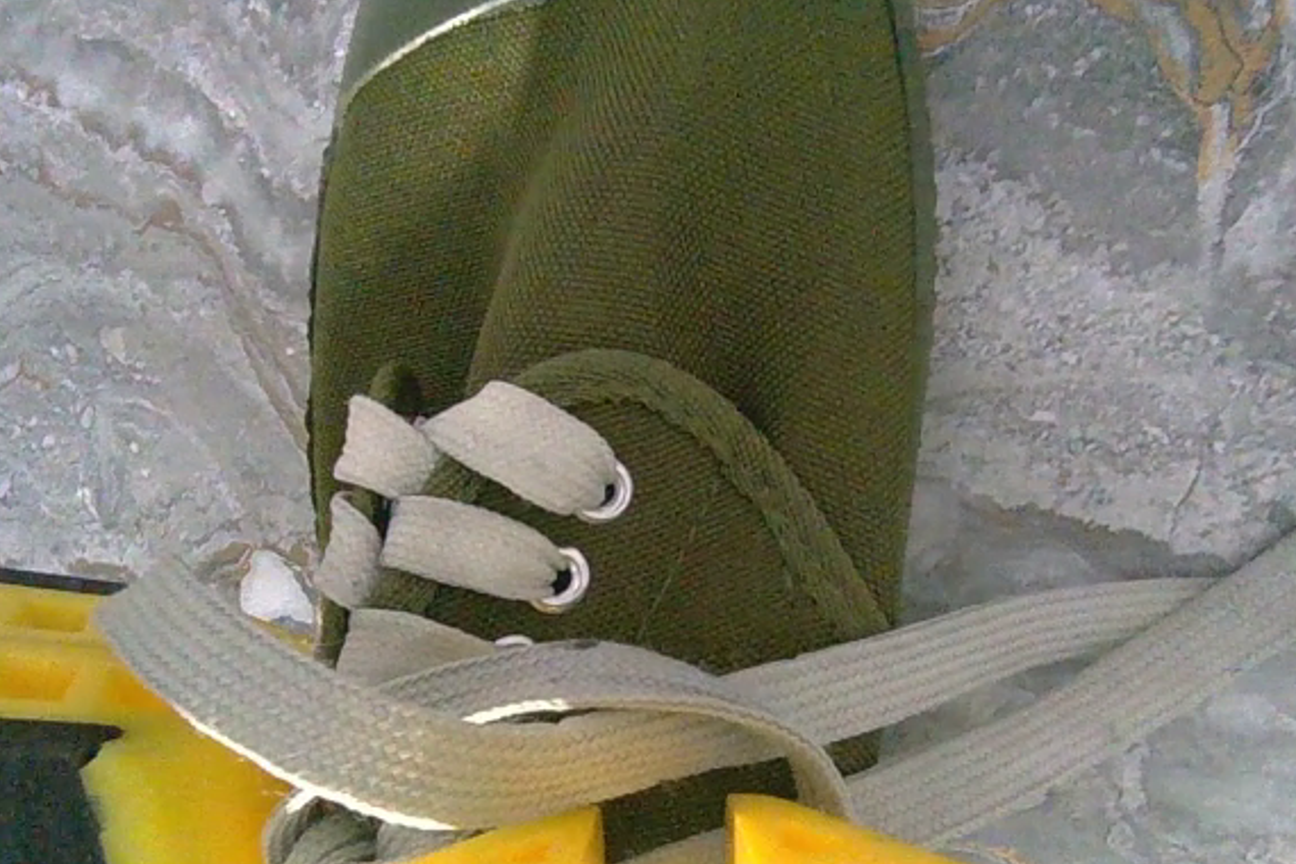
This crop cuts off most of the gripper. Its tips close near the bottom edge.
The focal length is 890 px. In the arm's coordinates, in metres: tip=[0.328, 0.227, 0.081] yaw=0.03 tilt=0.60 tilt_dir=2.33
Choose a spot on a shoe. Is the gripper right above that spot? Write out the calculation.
Shoe: pixel (653, 212)
Spot straight below the gripper: (665, 844)
Error right in the picture: about -0.007 m
Error up in the picture: about 0.072 m
Picture right, in the arm's axes = (cos(yaw), sin(yaw)) = (cos(0.03), sin(0.03)) = (1.000, 0.030)
Picture up, in the arm's axes = (-sin(yaw), cos(yaw)) = (-0.030, 1.000)
Move = error right * picture right + error up * picture up = -0.007 * (1.000, 0.030) + 0.072 * (-0.030, 1.000) = (-0.009, 0.072) m
Target = tip + move = (0.328, 0.227) + (-0.009, 0.072) = (0.319, 0.299) m
Length of the move = sqrt((-0.009)^2 + 0.072^2) = 0.073 m
Lined up (within 0.02 m)? 0.073 >= 0.02, so no
